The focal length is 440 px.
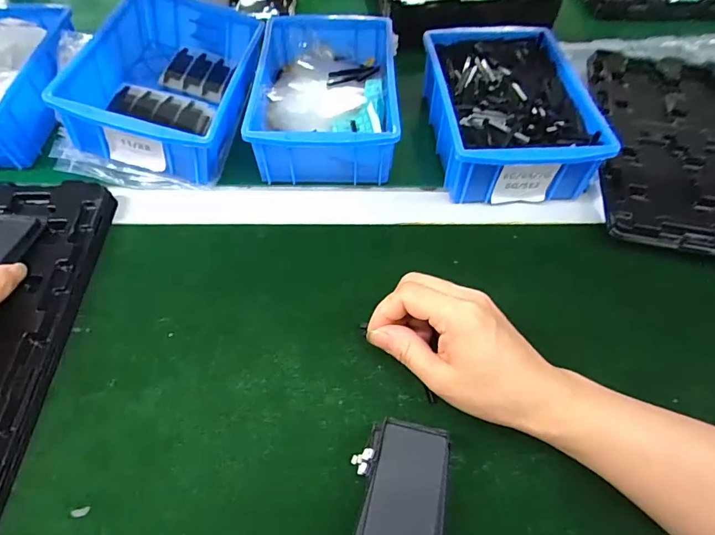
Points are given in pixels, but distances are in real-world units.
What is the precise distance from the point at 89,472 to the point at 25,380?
3.03 inches

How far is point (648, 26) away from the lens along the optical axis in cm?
63.5

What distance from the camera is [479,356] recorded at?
0.842 ft

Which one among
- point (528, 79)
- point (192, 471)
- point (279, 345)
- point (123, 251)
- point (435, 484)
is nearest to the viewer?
point (435, 484)

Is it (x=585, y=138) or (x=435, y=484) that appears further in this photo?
(x=585, y=138)

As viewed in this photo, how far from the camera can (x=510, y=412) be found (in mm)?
256

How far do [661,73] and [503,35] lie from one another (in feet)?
0.677

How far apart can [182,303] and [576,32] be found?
0.691 metres

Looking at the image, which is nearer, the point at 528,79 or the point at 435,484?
the point at 435,484

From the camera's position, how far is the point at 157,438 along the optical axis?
0.944 ft

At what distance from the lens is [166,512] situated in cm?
26.4

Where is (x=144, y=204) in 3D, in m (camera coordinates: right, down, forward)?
(-0.198, -0.058, 0.407)

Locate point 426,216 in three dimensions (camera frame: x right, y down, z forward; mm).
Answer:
(63, -46, 396)

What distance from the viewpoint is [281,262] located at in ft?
1.208

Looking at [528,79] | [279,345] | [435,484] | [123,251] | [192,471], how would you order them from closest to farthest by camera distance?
1. [435,484]
2. [192,471]
3. [279,345]
4. [123,251]
5. [528,79]

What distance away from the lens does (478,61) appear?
44.3 centimetres

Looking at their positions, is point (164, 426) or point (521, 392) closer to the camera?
point (521, 392)

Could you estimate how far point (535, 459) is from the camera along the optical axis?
278 mm

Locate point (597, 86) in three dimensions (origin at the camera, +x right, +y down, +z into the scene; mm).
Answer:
(267, -201, 487)

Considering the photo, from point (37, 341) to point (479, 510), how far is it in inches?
12.39

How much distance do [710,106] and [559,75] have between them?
0.195m

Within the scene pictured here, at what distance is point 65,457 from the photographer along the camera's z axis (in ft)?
0.918

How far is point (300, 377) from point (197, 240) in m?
0.158
